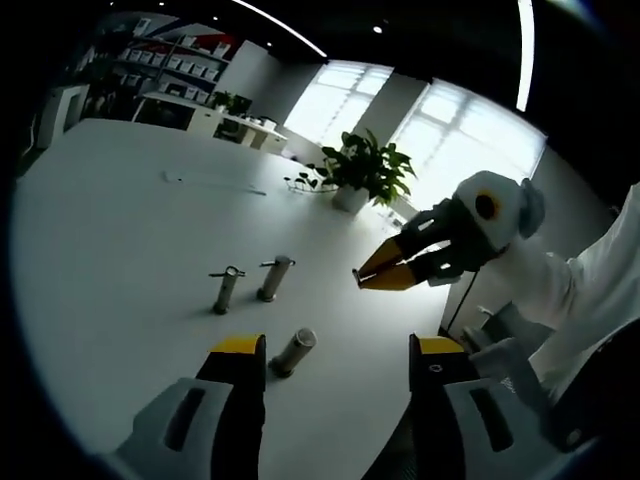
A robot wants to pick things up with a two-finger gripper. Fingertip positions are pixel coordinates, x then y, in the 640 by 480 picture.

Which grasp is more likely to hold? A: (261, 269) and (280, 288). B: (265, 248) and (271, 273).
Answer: A

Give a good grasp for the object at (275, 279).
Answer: [[263, 270], [280, 287]]

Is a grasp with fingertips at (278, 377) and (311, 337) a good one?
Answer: Yes

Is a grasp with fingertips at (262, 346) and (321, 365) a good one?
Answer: Yes

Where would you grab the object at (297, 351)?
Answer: [[271, 353], [312, 352]]

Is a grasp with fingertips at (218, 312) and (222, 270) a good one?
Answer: Yes

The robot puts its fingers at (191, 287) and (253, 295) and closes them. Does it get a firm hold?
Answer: Yes

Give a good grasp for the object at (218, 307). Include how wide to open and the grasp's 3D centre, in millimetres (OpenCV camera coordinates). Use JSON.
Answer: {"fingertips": [[204, 299], [239, 280]], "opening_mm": 54, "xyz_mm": [-115, 47, 198]}

